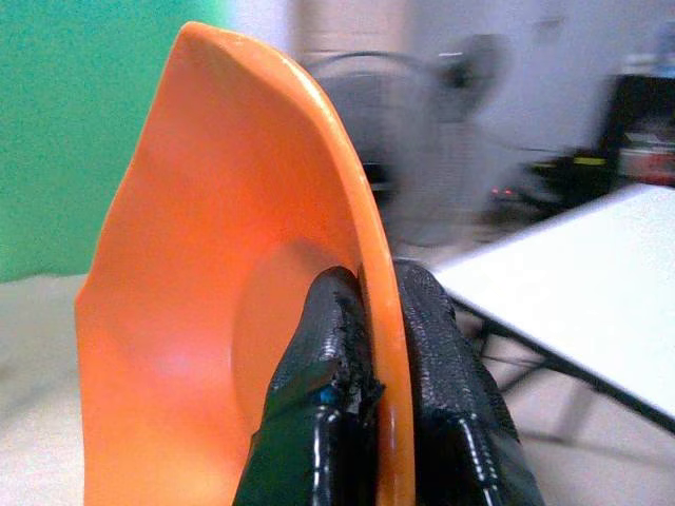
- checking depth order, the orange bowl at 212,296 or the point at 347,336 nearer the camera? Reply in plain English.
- Of the orange bowl at 212,296 and the point at 347,336, the shallower in depth is the point at 347,336.
